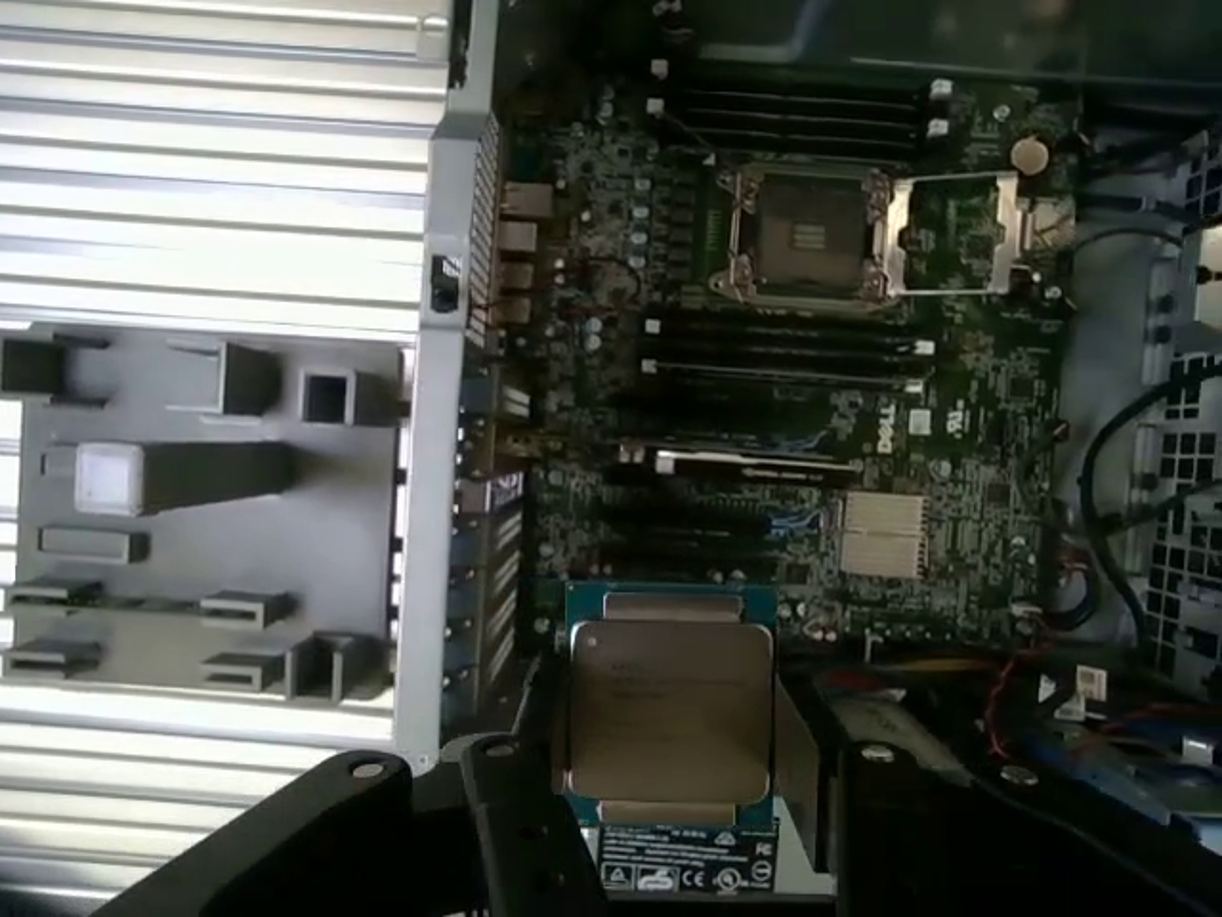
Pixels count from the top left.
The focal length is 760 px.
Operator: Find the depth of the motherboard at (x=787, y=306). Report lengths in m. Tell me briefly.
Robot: The motherboard at (x=787, y=306) appears at a camera distance of 0.406 m.
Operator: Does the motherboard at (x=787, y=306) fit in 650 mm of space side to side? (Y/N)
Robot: Y
